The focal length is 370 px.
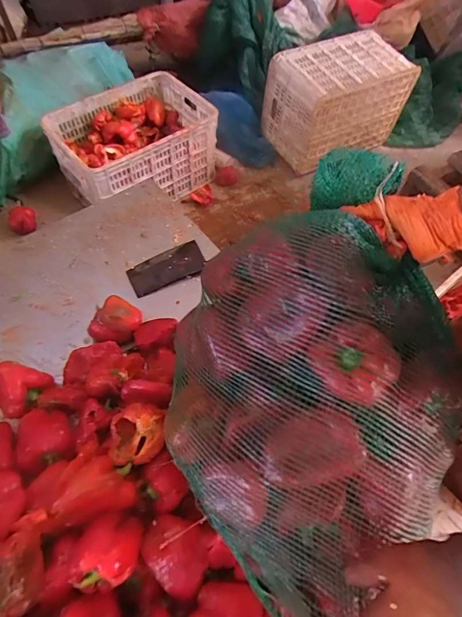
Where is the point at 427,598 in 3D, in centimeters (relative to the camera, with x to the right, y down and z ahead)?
(17.7, 26.1, 33.3)

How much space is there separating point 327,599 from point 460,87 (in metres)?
1.989

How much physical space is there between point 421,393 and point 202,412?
261mm

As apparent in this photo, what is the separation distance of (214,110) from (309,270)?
3.705 feet

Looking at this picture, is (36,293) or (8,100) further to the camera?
(8,100)

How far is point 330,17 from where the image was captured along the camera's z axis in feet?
5.694

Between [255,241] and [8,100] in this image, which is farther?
[8,100]

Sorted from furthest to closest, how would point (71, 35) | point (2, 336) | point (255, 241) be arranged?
point (71, 35) → point (2, 336) → point (255, 241)

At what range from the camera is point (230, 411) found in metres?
0.459

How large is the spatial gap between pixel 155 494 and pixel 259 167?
1429 millimetres

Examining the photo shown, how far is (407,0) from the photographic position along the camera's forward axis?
1618 millimetres

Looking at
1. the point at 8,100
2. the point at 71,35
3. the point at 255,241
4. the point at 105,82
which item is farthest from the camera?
the point at 105,82

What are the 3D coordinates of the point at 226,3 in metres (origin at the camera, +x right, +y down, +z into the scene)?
(-0.020, -1.229, 1.490)

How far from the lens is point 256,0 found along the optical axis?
1557 mm

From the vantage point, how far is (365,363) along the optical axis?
392 mm

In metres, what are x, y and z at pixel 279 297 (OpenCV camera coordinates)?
(0.056, -0.012, 0.427)

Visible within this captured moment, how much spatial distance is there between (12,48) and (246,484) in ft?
5.615

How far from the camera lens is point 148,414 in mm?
592

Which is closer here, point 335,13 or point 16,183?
point 16,183

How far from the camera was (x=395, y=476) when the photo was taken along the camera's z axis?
40.7 cm

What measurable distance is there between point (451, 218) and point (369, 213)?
8.8 centimetres

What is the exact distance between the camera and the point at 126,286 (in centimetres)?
80.6

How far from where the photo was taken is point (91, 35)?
149.5cm
